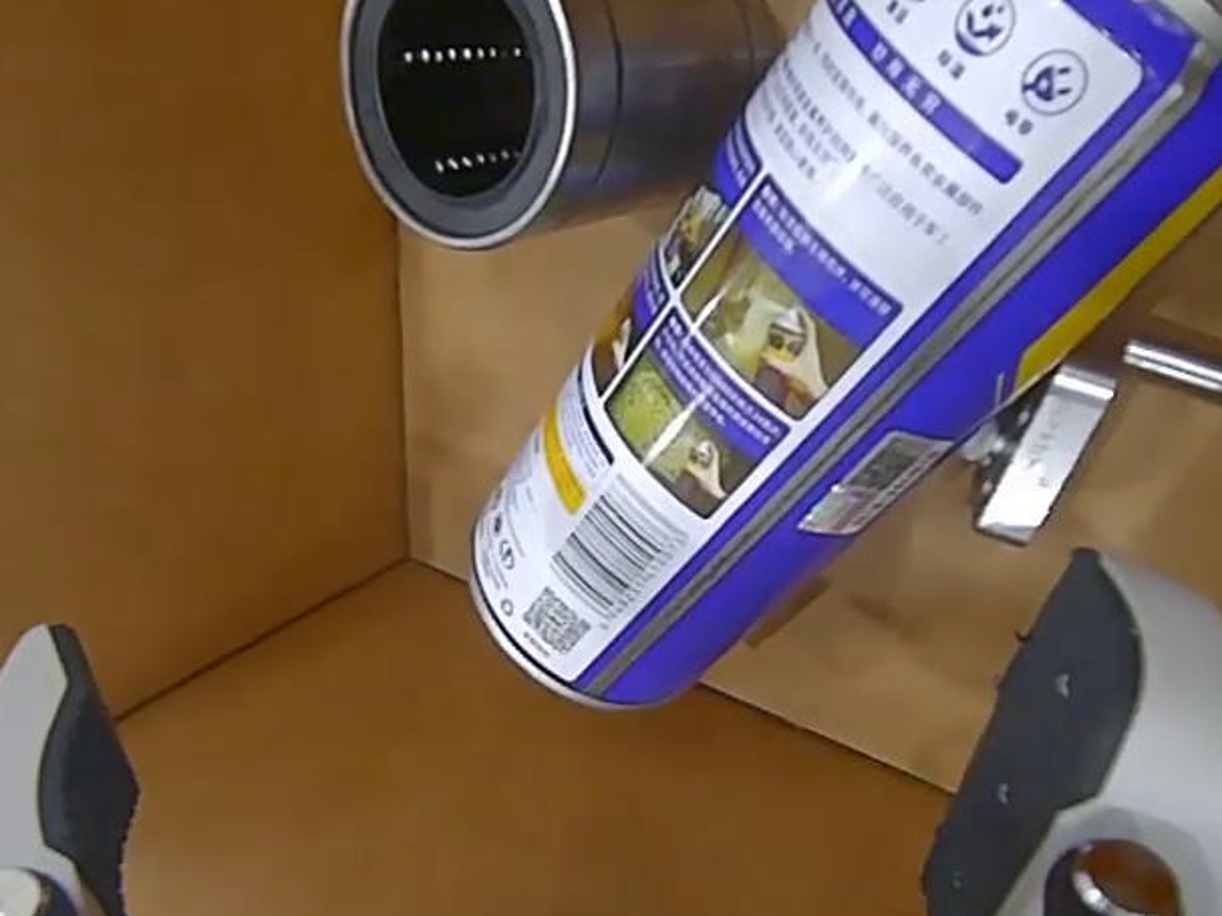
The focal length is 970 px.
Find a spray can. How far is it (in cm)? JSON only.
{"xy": [1055, 49], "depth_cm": 10.9}
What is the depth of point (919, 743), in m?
0.232
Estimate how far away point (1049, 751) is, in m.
0.088
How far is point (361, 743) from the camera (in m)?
0.238
